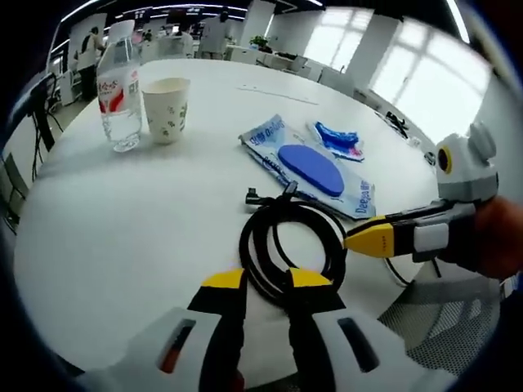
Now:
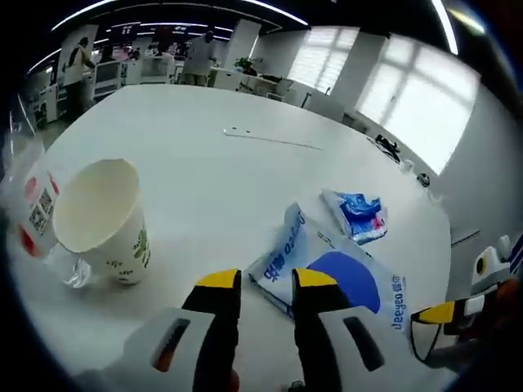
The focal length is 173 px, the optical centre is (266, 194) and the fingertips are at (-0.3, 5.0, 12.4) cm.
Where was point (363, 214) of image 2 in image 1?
[338, 138]
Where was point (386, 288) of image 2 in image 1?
[354, 186]
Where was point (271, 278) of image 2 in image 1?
[255, 143]
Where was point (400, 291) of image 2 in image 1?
[367, 190]
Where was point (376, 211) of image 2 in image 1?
[353, 141]
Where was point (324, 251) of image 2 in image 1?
[296, 144]
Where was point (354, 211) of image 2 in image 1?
[328, 132]
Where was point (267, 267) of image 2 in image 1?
[252, 136]
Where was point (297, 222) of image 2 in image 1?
[278, 124]
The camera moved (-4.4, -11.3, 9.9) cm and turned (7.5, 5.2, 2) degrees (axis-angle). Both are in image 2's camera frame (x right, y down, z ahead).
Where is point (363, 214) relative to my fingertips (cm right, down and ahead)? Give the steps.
Match in image 1: (338, 138)
Lens distortion: too large to triangulate
Depth by eye ≈ 25.4 cm
Right of the camera ≈ 16.1 cm
Down from the camera ≈ 3.3 cm
Offset = (right, down, depth) − fingertips = (16.1, 3.3, 25.4) − (-0.3, 5.0, 12.4) = (16.4, -1.7, 13.0) cm
If I closed now, would that point be between the fingertips? no
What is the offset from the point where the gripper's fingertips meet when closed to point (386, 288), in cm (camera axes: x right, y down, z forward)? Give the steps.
Match in image 1: (354, 186)
Lens distortion: too large to triangulate
Depth by eye ≈ 16.4 cm
Right of the camera ≈ 16.2 cm
Down from the camera ≈ 12.7 cm
Offset = (right, down, depth) − fingertips = (16.2, 12.7, 16.4) − (-0.3, 5.0, 12.4) = (16.5, 7.7, 4.0) cm
If I closed now, would that point be between the fingertips? no
